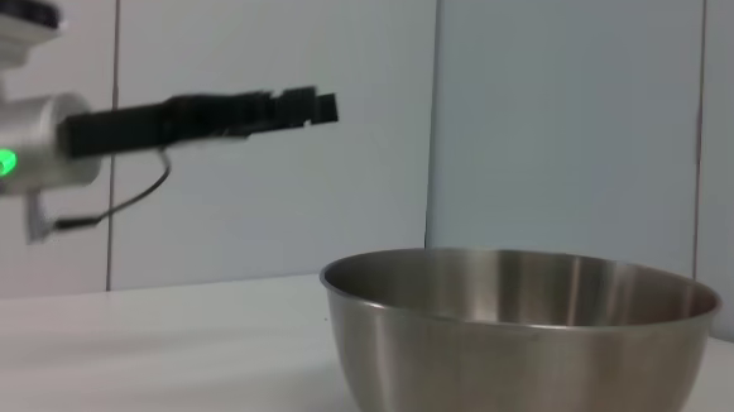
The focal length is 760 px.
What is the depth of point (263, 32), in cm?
87.9
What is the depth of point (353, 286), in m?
0.50
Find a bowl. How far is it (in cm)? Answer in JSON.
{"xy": [470, 346], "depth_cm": 35.4}
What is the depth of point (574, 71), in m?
0.85
